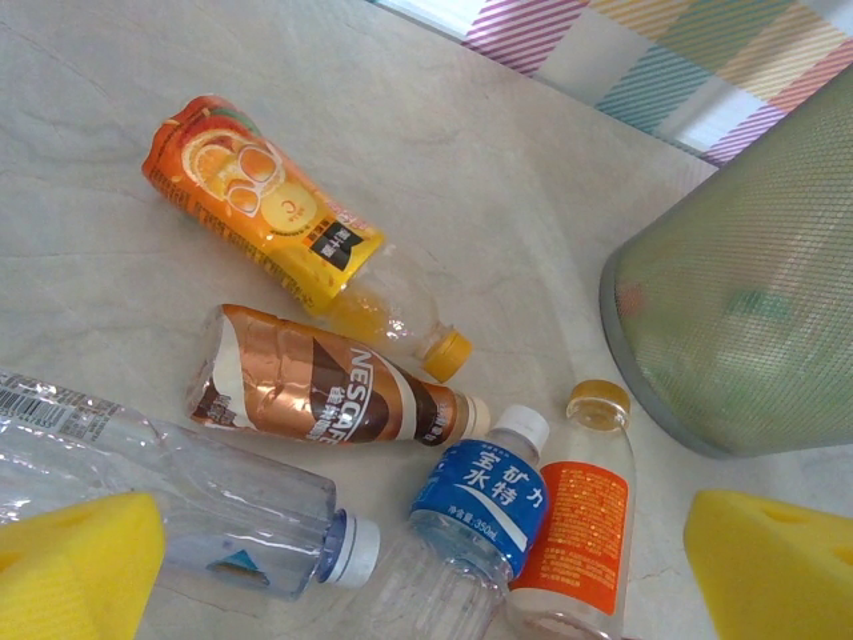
[request] How far away along the pointing direction is the orange-label bottle near <576, 554> from the gripper fingertips?
[reply] About 11.9 centimeters.
[request] How far away along the pointing direction is the orange juice bottle near <211, 163> from the gripper fingertips?
[reply] About 20.6 centimeters.
[request] How far away along the pointing direction is the white cap near <520, 419> from the gripper fingertips?
[reply] About 18.0 centimeters.
[request] Is it a move to the right to line the TCP up with the white cap near <520, 419>?
[reply] Yes.
[request] The orange juice bottle near <211, 163>, left of the hand or right of it?
[reply] Left.
